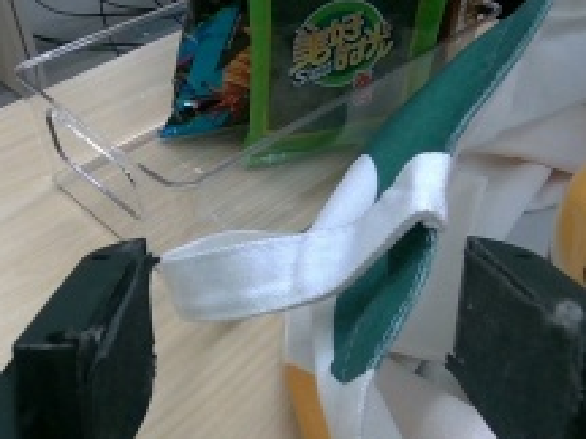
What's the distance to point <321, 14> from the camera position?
The depth is 0.306 meters.
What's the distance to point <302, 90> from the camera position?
The depth is 0.337 meters.
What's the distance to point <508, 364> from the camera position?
The depth is 0.088 meters.
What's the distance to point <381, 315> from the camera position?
The depth is 0.146 meters.
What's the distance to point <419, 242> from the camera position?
The depth is 0.155 meters.
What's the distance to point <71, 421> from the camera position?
The depth is 0.068 meters.
